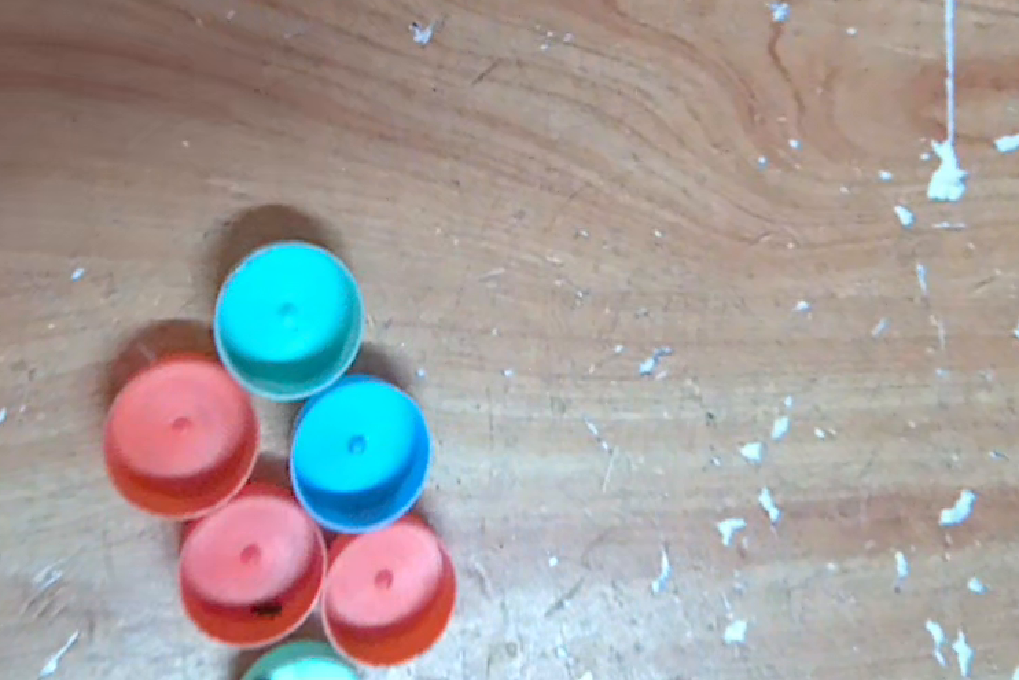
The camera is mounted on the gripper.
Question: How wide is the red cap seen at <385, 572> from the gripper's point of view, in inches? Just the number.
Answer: 1.0

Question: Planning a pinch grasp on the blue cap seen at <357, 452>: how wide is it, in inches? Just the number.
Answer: 1.0

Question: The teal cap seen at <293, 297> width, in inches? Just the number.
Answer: 1.1

